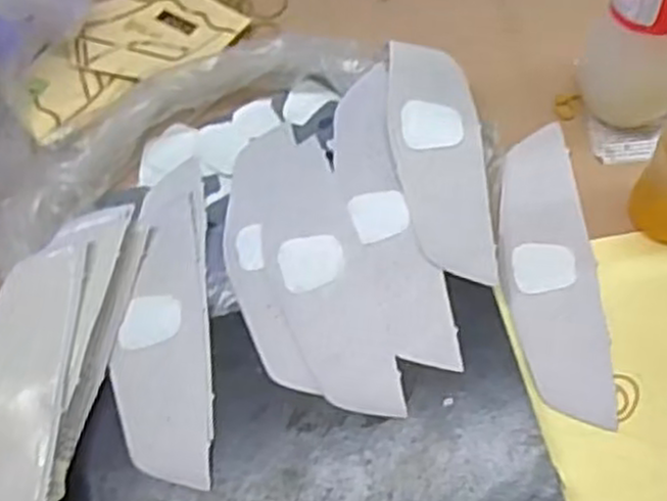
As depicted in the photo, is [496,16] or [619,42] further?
[496,16]

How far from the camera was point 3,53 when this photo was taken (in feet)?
1.874

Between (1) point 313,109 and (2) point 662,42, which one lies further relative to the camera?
(1) point 313,109

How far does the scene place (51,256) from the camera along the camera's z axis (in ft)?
1.504

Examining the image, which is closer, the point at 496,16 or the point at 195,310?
the point at 195,310

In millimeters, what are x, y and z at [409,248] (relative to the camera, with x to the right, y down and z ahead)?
(45, -1, 459)

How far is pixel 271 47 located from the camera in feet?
1.743

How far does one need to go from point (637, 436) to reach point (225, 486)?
231mm

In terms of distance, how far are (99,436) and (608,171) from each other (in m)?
0.355

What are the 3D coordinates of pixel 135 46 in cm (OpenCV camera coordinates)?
(-14.5, -14.9, 59.1)

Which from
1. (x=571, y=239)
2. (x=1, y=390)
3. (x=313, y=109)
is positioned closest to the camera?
(x=1, y=390)

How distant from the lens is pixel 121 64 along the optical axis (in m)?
0.584

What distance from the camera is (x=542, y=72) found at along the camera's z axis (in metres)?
0.547

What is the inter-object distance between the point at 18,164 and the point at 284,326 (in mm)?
214

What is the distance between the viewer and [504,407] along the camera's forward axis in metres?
0.421

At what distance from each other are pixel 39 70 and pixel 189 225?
178mm

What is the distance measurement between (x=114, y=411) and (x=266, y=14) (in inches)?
12.69

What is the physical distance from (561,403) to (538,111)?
207 mm

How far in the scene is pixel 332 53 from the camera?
53.7 centimetres

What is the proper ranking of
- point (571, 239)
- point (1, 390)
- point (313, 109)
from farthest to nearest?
point (313, 109), point (571, 239), point (1, 390)

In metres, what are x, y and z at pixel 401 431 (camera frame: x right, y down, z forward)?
(0.037, 0.099, 0.420)

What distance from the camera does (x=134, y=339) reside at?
459 mm

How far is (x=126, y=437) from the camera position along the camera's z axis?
1.423 feet
